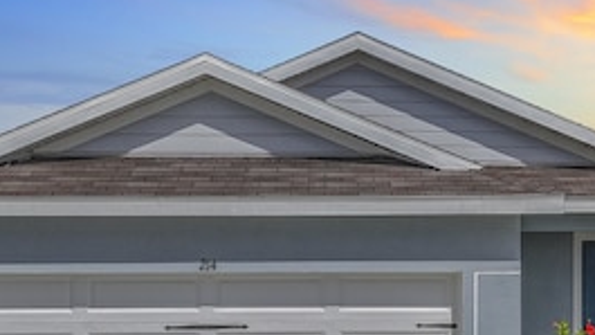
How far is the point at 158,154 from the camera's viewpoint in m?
9.82

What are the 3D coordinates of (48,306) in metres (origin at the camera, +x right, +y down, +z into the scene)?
(-2.68, 1.52, 8.20)

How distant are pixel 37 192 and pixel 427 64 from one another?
20.8 feet

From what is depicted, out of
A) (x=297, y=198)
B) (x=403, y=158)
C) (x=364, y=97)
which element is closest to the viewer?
(x=297, y=198)

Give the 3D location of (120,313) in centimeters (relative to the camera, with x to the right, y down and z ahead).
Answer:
(-191, 159, 816)

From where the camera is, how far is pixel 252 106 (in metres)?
9.78

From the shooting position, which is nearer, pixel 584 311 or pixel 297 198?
pixel 297 198

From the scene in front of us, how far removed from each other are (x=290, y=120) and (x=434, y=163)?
1980mm

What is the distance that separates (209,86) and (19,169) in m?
2.51

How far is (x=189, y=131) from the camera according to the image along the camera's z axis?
984 centimetres

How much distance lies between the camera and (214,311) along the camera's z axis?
8.09 metres

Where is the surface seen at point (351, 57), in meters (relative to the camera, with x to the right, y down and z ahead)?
(0.91, -1.80, 12.28)

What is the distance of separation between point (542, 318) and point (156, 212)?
593 cm

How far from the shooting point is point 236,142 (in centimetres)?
979

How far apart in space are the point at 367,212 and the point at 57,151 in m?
4.46

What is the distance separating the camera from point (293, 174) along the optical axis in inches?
343

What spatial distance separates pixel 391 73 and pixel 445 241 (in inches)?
196

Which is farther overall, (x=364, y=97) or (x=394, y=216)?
(x=364, y=97)

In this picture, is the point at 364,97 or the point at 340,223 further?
the point at 364,97

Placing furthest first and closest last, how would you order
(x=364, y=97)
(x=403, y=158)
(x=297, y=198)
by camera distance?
(x=364, y=97) → (x=403, y=158) → (x=297, y=198)

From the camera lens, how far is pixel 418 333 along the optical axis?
7899 millimetres

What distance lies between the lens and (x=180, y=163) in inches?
370

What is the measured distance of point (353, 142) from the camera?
948cm
